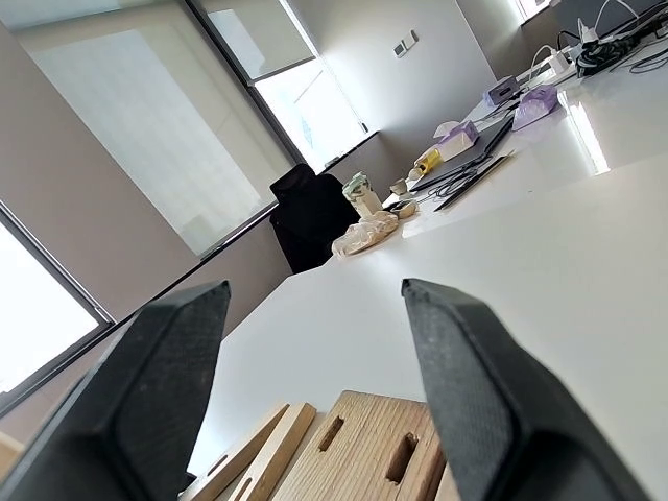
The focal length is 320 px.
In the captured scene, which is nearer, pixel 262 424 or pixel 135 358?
pixel 135 358

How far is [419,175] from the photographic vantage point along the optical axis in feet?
3.405

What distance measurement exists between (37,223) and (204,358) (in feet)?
4.890

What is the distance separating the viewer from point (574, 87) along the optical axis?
2.807 feet

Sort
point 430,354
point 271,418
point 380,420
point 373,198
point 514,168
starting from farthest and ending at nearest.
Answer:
point 373,198, point 514,168, point 271,418, point 380,420, point 430,354

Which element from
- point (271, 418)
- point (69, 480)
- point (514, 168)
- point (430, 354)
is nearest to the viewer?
point (69, 480)

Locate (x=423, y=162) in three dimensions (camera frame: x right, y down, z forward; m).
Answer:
(0.320, -0.355, 1.054)

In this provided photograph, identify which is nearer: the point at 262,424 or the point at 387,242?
the point at 262,424

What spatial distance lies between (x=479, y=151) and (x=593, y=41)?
482 millimetres

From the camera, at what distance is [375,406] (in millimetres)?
286

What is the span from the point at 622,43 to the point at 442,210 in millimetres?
721

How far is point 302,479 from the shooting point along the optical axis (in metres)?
0.267

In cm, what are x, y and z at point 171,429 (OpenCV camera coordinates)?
(-3.2, 3.3, 6.6)

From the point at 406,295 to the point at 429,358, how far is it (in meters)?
0.022

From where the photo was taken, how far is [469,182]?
73.6 cm

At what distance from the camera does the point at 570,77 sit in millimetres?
971

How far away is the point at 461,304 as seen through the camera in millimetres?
71

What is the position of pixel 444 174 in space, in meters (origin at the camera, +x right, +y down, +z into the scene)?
(0.330, -0.265, 0.892)

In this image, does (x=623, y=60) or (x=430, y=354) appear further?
(x=623, y=60)

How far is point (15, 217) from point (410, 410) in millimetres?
1491

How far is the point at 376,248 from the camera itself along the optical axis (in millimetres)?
780

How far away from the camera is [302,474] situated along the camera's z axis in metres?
0.272

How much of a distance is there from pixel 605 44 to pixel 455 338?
1.248 m
